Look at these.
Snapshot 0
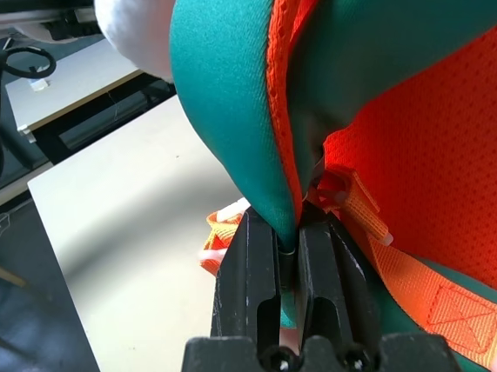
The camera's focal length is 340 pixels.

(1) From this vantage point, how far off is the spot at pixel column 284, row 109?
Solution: 3.2 inches
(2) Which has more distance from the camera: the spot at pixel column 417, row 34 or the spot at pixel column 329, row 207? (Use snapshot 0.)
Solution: the spot at pixel column 329, row 207
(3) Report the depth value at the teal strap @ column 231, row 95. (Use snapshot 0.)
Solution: 3.3 inches
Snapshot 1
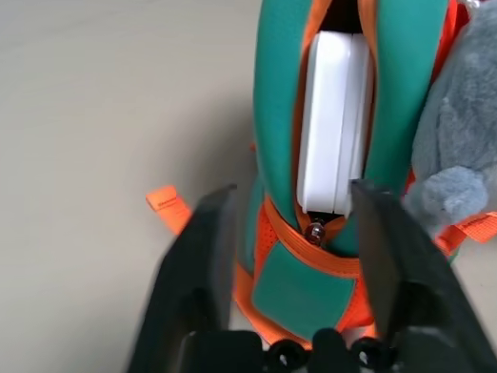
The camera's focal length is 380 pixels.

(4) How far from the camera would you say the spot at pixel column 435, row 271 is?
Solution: 3.0 inches
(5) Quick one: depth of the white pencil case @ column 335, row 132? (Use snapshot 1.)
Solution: 6.6 inches
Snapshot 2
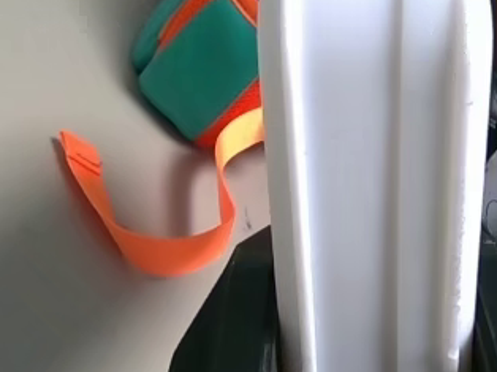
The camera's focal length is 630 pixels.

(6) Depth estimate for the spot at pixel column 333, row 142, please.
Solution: 3.1 inches
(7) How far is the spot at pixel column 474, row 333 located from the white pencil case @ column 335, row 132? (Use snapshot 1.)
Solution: 4.6 inches
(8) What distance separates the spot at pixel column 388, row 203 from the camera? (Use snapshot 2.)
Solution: 3.1 inches
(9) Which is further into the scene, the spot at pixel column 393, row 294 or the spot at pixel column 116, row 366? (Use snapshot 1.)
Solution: the spot at pixel column 116, row 366
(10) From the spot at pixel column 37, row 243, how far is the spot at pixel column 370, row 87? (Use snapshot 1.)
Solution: 10.1 inches
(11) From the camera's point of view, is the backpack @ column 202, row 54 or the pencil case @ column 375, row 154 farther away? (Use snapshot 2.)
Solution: the backpack
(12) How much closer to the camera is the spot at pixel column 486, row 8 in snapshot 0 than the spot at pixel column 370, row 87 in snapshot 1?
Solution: 3.4 inches
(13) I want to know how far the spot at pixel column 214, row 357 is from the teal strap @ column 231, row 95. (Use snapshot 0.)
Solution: 2.3 inches
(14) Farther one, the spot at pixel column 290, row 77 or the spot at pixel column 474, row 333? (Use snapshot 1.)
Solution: the spot at pixel column 290, row 77
